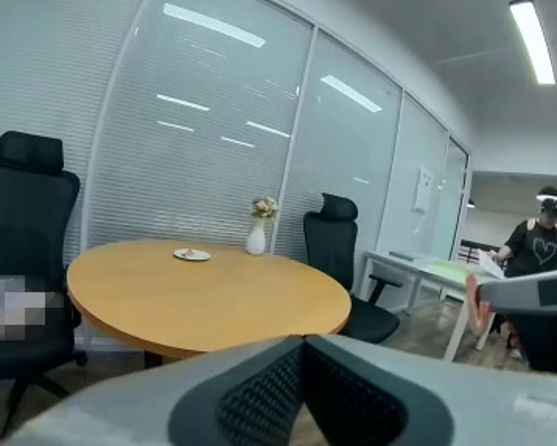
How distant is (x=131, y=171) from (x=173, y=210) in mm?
301

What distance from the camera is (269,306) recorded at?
0.636 m

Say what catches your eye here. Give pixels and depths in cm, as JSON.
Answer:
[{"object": "plate", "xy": [192, 254], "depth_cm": 96.1}, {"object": "shrimp", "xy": [472, 303], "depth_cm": 16.3}]

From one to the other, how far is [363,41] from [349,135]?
940mm

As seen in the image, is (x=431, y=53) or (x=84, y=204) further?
(x=431, y=53)

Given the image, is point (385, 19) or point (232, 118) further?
point (385, 19)

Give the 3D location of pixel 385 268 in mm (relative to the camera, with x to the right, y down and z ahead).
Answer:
(956, 415, 1978)

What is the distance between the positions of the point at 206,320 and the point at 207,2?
1674 mm

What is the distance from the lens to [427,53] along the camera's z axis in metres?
2.101

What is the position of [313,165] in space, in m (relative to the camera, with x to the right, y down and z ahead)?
(0.241, -0.399, 1.577)

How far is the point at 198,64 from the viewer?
1136 millimetres

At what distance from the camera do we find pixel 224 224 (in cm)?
137.5

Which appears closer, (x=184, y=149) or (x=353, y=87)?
(x=184, y=149)

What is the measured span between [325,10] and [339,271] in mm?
2027

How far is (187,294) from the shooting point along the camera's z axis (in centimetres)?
61.1

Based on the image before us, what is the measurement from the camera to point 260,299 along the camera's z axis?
0.680 metres

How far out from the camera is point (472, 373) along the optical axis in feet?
0.189

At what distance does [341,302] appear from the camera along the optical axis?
0.750 meters
